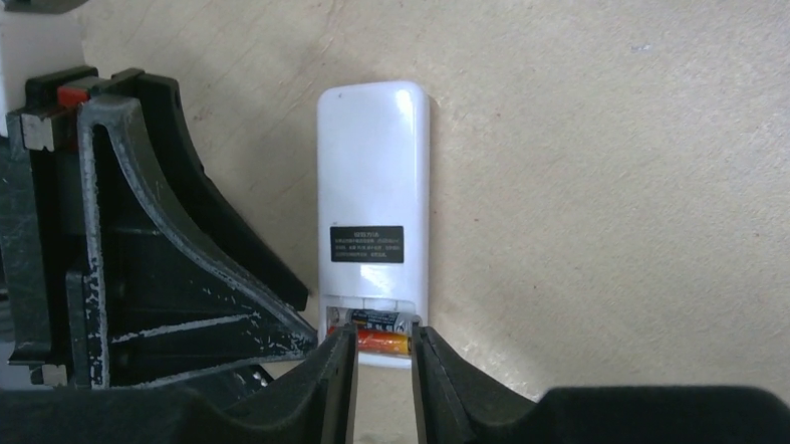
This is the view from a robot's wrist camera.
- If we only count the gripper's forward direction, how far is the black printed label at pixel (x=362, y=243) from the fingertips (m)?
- 0.058 m
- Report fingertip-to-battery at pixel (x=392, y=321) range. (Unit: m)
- 0.056 m
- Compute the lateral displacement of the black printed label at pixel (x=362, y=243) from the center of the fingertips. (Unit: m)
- 0.011 m left
